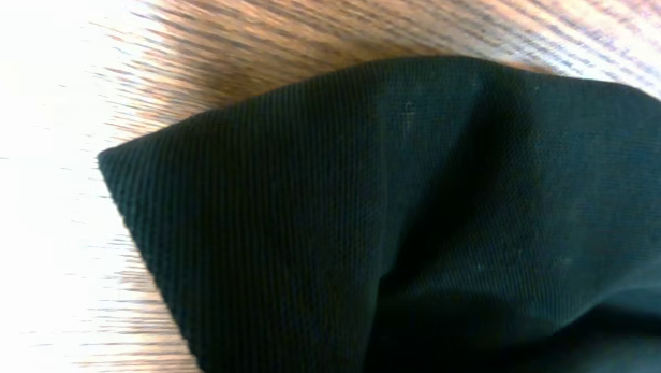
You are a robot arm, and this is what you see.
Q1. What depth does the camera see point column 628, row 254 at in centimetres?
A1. 8.9cm.

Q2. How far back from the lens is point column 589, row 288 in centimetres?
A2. 8.7cm.

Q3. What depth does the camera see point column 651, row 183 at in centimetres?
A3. 8.8cm.

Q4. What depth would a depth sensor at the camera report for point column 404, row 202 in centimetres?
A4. 7.3cm.

